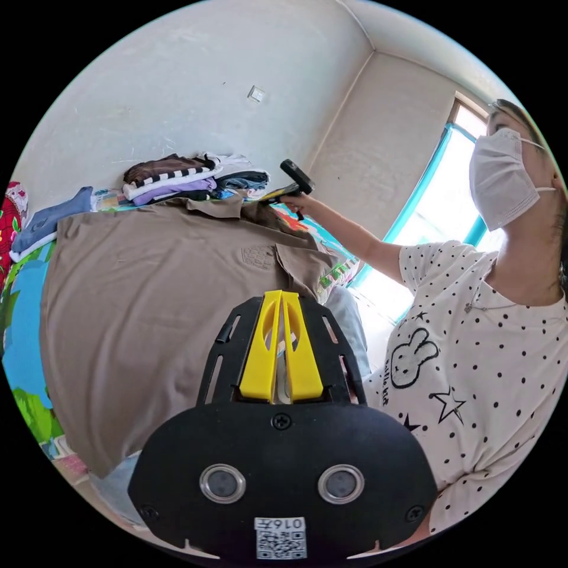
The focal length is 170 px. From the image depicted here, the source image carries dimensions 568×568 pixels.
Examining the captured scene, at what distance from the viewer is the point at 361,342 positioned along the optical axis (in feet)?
1.710

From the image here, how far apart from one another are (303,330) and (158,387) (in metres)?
0.240

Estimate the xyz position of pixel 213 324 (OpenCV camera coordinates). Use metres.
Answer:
(-0.125, 0.061, 0.269)

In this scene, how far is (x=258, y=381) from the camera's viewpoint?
6.4 cm

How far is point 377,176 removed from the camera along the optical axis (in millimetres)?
1349

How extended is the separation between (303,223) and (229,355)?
0.918 m

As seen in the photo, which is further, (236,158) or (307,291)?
(236,158)

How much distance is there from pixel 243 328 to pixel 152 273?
1.091ft

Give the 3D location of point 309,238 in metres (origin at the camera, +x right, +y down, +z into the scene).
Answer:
(0.097, -0.209, 0.660)

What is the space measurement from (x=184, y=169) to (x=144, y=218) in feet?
1.134

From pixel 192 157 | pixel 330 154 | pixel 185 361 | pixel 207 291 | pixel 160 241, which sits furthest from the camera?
pixel 330 154

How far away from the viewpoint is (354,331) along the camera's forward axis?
0.537 m

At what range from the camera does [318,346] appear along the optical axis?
79 millimetres

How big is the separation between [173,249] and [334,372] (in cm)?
45.0

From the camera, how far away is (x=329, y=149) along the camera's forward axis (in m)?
1.482

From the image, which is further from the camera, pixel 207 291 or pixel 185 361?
pixel 207 291

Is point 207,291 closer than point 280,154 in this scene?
Yes

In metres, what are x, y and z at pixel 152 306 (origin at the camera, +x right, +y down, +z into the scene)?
(-0.238, 0.032, 0.241)

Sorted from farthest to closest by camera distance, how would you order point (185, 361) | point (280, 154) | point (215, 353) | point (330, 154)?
1. point (330, 154)
2. point (280, 154)
3. point (185, 361)
4. point (215, 353)

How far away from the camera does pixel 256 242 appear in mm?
538

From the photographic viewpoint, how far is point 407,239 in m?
1.519

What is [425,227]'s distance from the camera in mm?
1366

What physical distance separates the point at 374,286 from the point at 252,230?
1.800 metres
